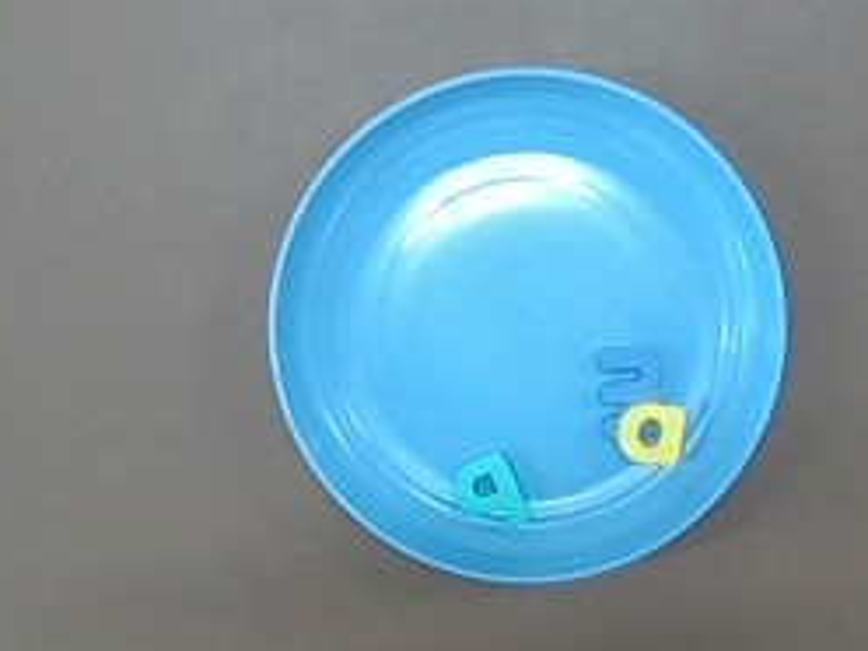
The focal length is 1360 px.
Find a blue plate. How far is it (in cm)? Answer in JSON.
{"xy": [467, 271], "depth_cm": 53.5}
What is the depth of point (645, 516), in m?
0.533
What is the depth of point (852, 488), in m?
0.549
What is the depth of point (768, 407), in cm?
52.0
